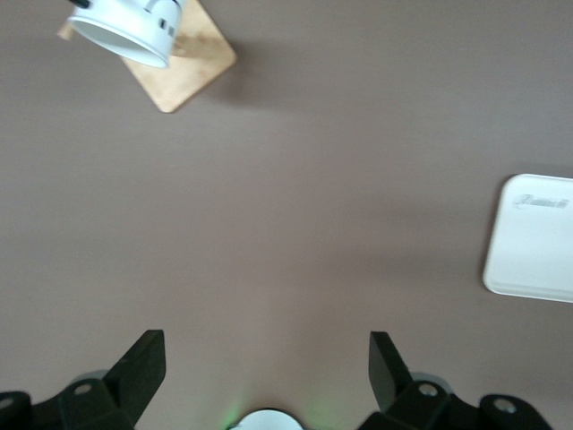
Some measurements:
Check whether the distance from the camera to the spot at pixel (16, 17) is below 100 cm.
yes
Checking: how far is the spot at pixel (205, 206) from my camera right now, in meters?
around 0.641 m
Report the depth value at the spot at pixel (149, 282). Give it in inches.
around 26.5 in
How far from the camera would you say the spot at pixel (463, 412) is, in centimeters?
around 10.1 cm
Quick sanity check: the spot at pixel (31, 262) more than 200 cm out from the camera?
no
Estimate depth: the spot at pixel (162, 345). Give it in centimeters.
around 14.9 cm
